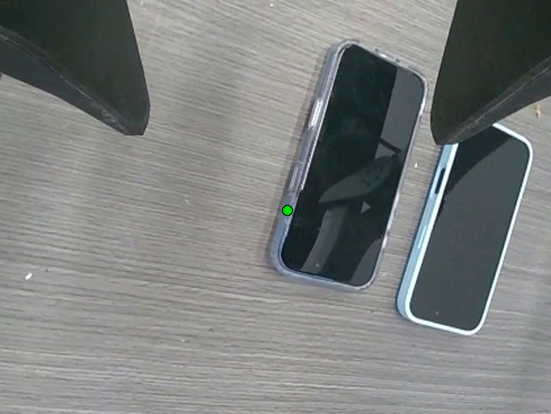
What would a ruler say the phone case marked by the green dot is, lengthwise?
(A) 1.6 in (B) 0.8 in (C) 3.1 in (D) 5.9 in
D
